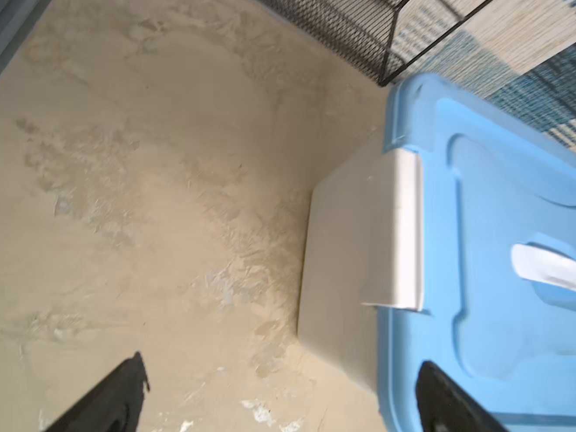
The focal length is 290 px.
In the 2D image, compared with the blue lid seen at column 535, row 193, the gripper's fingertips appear lower.
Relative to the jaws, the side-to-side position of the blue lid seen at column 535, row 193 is 221 millimeters right.
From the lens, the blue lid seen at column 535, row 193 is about 250 millimeters away.
